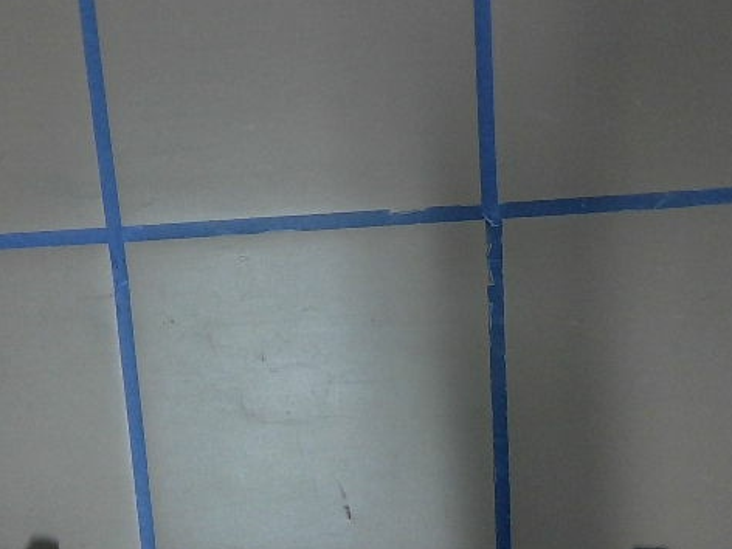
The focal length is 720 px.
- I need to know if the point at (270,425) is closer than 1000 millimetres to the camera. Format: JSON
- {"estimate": true}
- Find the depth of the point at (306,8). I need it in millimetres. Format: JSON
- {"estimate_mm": 437}
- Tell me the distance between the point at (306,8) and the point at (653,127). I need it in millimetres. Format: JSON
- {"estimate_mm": 221}
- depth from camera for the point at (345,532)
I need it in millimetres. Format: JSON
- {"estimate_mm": 479}
